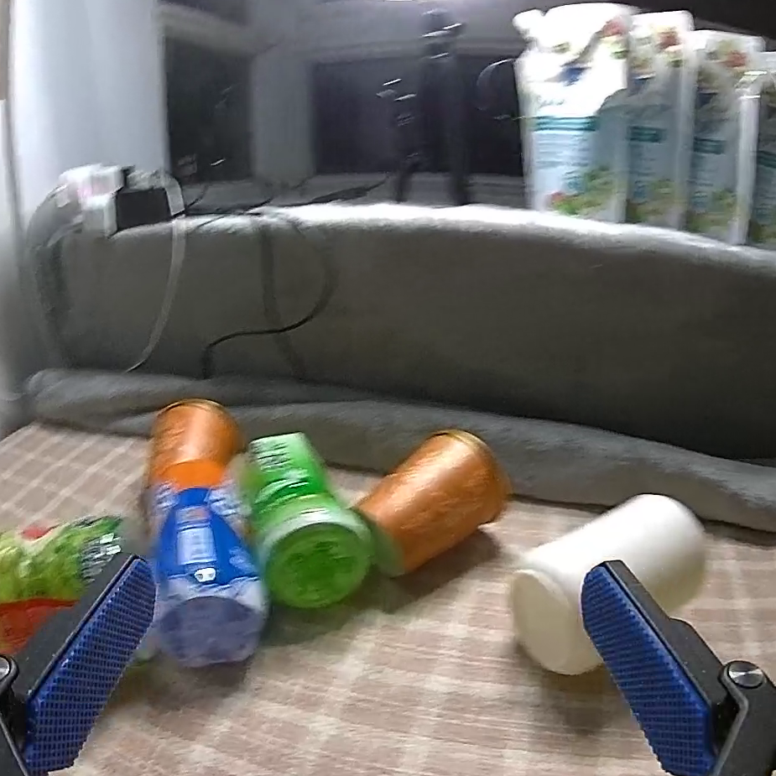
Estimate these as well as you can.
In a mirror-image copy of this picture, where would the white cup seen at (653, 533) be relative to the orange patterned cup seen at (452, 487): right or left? left
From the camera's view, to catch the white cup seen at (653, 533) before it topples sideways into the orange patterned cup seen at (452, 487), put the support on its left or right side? left
